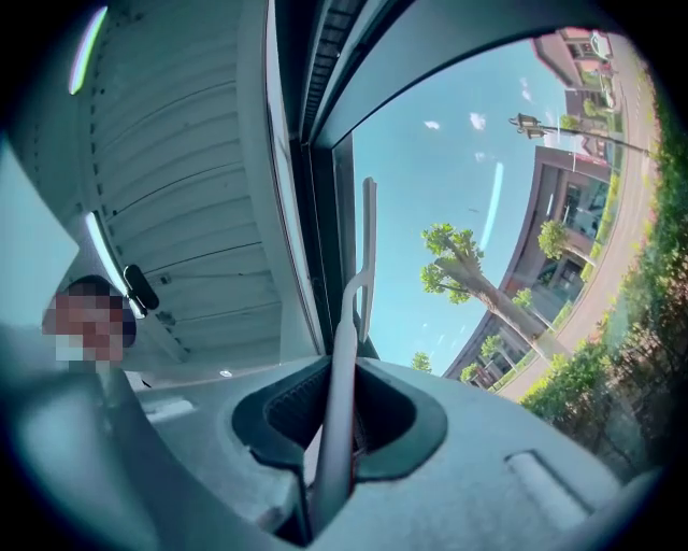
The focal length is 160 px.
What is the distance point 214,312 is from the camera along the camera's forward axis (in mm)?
1502

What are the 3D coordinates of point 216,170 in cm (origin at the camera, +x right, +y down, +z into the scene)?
(-99.9, -82.9, 91.5)

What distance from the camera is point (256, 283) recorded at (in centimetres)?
149.1

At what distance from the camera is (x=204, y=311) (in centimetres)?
145.6

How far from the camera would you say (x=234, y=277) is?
1.39m

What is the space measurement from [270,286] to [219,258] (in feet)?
1.81

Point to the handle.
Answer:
(335, 393)

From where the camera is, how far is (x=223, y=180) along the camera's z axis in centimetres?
96.9

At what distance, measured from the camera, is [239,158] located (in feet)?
3.05

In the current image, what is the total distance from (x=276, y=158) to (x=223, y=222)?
123.1cm

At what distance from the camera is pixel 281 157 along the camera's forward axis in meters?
0.31

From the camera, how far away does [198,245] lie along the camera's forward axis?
1.14 meters

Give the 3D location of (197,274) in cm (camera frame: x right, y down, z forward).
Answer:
(-145.2, -3.2, 125.4)

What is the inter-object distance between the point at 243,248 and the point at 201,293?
730 mm

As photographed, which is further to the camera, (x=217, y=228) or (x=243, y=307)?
(x=243, y=307)

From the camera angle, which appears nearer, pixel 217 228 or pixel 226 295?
pixel 217 228

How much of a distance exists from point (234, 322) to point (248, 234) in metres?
1.07

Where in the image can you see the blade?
(370, 242)

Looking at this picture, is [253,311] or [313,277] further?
[253,311]
